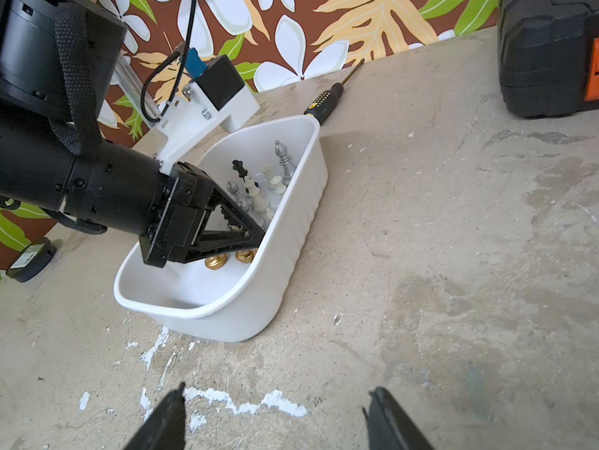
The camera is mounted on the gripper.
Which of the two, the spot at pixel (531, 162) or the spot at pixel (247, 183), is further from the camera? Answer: spot at pixel (247, 183)
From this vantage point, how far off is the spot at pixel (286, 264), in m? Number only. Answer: 0.286
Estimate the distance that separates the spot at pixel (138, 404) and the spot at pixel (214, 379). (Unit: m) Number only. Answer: 0.077
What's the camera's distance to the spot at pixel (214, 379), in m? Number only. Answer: 0.262
